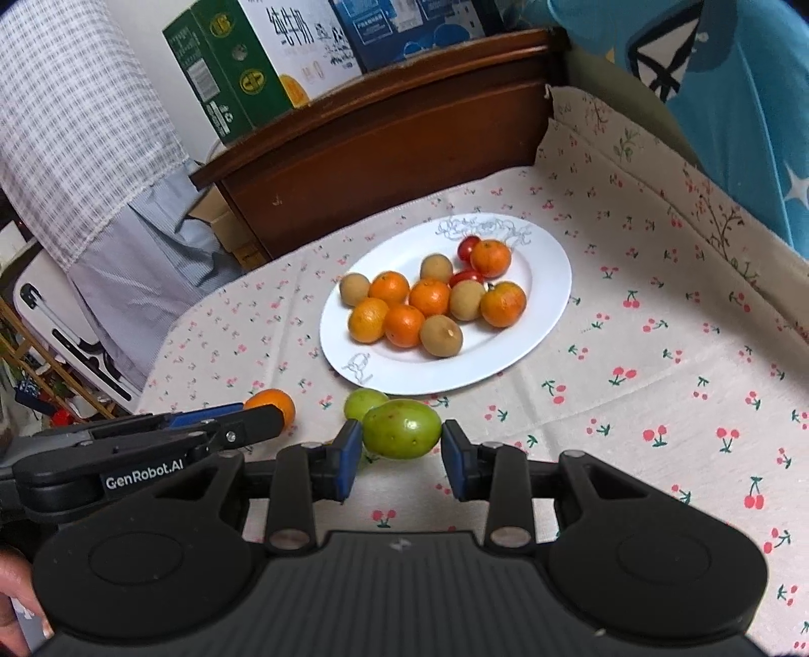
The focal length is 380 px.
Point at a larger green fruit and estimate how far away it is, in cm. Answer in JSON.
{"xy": [403, 427], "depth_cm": 14.1}
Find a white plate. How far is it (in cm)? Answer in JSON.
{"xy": [540, 265], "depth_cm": 26.8}
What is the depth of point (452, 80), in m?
0.335
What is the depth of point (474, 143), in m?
0.390
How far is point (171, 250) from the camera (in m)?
0.589
